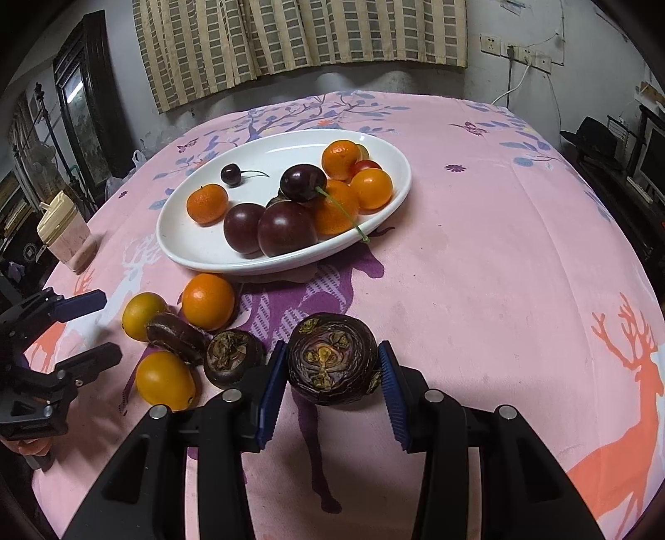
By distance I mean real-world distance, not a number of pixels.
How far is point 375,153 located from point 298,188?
0.152 m

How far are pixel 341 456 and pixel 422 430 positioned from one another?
6.3 cm

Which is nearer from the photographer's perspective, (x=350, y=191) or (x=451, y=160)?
(x=350, y=191)

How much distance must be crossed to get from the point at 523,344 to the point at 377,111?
48.5 cm

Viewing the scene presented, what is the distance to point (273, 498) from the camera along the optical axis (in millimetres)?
93

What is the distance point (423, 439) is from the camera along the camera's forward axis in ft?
0.209

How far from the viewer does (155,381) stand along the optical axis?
0.374ft

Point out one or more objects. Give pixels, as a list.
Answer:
- pink lidded cup [66,237]

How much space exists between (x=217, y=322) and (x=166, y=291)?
0.087m

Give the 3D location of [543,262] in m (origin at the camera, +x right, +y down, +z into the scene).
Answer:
(0.167, -0.016, 0.153)

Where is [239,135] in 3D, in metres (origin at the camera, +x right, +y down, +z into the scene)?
(-0.190, -0.297, 0.426)

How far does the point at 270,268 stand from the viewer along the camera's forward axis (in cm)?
16.1

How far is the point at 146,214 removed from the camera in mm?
301

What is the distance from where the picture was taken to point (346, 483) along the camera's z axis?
97 millimetres

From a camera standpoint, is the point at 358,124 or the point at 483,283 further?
the point at 358,124

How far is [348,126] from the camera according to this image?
37.0 centimetres

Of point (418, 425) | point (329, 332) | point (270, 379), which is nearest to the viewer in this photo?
point (418, 425)

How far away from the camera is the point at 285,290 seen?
0.575 ft
